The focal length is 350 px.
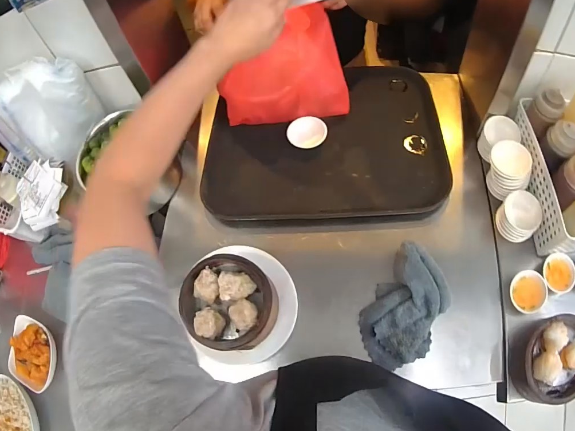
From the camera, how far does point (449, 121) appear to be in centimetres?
62.1

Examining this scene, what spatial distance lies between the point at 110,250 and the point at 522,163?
0.581m

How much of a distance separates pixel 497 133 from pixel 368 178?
25.3 cm

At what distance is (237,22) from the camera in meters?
0.371

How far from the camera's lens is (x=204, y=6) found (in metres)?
0.577

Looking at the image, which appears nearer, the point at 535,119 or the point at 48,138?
the point at 535,119

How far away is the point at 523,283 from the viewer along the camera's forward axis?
1.550 ft

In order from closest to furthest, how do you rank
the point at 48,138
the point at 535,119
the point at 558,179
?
the point at 558,179 → the point at 535,119 → the point at 48,138

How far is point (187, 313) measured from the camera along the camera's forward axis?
1.619 feet

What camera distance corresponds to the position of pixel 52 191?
55.3 centimetres

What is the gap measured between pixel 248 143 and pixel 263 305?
32.1 centimetres

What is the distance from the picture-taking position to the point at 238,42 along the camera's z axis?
37.8cm

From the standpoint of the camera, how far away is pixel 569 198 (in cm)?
41.4

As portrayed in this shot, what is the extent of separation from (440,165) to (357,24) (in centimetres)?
53.1

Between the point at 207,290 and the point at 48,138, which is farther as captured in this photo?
the point at 48,138

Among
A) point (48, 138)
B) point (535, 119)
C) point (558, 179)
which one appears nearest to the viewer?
point (558, 179)

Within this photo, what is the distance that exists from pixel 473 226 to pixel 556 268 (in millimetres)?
176

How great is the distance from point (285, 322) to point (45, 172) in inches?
20.70

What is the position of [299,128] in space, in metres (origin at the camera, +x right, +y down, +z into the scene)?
(0.022, -0.162, 0.647)

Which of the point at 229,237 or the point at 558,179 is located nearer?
the point at 558,179

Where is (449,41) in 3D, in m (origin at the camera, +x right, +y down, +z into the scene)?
(0.857, -0.924, 1.570)

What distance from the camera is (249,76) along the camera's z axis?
0.577 m

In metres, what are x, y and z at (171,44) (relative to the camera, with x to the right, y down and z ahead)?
(-0.267, -0.377, 0.694)
